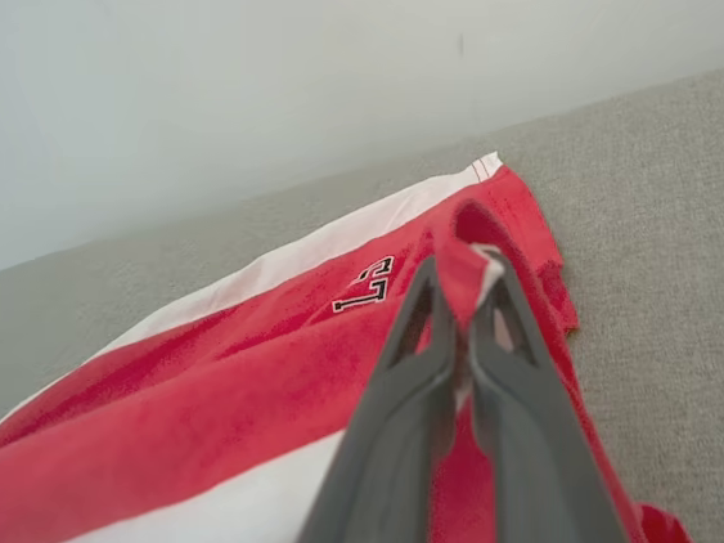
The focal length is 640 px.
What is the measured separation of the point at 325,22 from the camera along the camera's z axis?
1.676 feet

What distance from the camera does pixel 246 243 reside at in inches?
17.07

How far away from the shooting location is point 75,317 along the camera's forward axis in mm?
493

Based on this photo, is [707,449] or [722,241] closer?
[707,449]

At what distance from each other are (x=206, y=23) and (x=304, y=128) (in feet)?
0.371

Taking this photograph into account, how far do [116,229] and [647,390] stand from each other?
2.183 feet

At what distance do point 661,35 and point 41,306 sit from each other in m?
0.522

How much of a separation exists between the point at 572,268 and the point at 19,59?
56.9 centimetres

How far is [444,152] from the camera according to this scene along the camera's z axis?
1.313ft

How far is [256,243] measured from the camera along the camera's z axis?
16.72 inches

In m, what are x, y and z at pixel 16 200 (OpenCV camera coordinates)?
(-0.370, -0.079, 0.765)

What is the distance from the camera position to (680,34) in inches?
16.94

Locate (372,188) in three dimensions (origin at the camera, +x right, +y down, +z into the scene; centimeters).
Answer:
(0.7, -5.3, 40.7)

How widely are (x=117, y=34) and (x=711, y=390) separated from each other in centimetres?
55.4

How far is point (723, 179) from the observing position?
24.9 cm

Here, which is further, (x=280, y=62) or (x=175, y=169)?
(x=175, y=169)

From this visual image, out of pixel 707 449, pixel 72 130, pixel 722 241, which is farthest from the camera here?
pixel 72 130

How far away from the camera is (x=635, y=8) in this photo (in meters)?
0.429

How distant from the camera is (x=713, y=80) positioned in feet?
1.035

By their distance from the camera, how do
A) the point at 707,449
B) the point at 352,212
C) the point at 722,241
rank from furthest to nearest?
the point at 352,212 > the point at 722,241 > the point at 707,449

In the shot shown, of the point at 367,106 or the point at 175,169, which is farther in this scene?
the point at 175,169

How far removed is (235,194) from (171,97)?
4.32 inches

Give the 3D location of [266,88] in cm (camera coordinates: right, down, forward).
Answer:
(-8.0, -15.9, 56.9)
